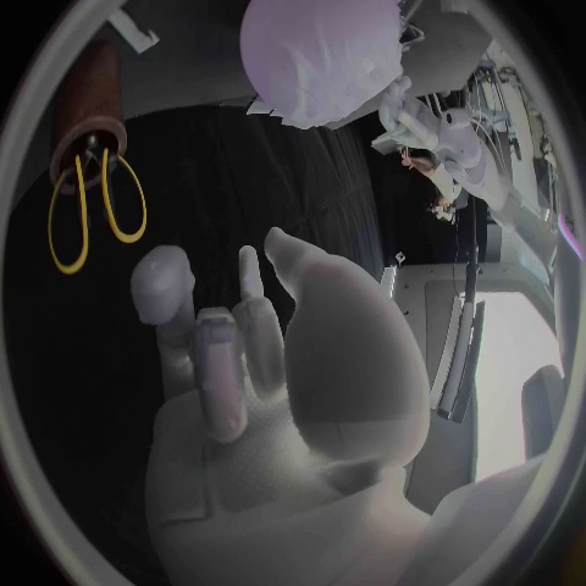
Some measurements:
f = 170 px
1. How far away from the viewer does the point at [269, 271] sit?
0.746 m
